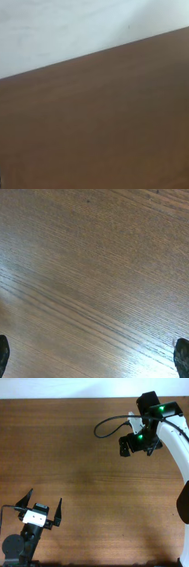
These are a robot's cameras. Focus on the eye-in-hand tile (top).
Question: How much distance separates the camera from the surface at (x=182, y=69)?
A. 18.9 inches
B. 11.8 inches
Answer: A.

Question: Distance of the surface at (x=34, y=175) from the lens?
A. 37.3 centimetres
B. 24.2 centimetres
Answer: A.

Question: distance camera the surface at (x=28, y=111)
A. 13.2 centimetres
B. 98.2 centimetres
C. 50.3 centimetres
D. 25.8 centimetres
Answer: C.

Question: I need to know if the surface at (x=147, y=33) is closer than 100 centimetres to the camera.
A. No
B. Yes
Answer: B.

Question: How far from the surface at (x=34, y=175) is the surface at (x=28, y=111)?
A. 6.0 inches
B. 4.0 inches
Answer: A.

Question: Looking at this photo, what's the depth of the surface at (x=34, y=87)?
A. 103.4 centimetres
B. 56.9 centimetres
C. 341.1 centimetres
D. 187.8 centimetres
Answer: B.

